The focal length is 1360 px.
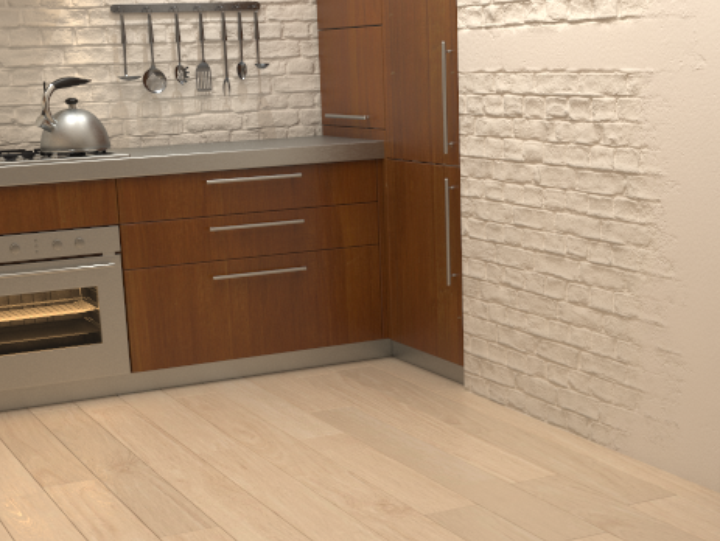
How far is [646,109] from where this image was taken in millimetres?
4017

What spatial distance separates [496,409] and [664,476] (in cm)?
95

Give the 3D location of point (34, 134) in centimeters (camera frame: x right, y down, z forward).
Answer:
(-132, -54, 561)

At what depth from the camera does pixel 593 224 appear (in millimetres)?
4306

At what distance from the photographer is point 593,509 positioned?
12.3 feet

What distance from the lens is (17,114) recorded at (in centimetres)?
557

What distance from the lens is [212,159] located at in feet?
17.4

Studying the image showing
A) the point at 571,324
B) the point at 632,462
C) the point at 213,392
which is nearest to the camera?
the point at 632,462

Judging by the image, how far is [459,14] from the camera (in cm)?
495

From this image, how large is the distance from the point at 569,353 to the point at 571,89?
0.85 metres

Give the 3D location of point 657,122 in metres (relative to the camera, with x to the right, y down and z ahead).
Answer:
(0.86, -0.42, 3.98)

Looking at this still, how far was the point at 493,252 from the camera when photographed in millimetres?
4878

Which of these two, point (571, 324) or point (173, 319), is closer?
point (571, 324)

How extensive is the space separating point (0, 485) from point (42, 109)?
5.19 ft

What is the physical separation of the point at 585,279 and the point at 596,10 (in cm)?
83

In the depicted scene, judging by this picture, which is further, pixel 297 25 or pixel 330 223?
pixel 297 25

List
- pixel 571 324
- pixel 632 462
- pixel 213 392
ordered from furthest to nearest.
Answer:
pixel 213 392 → pixel 571 324 → pixel 632 462

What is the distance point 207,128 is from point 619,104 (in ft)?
7.50

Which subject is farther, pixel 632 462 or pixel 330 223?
pixel 330 223

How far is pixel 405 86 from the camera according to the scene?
17.6ft

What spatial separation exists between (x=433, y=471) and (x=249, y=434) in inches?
31.4

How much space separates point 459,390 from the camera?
16.9 feet

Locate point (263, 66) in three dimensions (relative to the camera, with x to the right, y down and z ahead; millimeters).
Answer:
(-406, -854, 5869)
